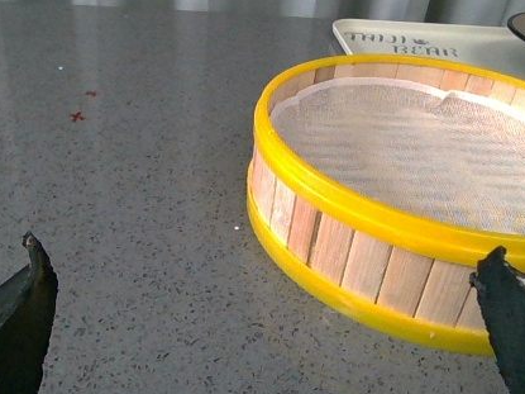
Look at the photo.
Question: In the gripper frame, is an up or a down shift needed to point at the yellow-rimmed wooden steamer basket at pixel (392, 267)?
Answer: down

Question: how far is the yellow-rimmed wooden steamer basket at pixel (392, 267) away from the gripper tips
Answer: 14.1 cm

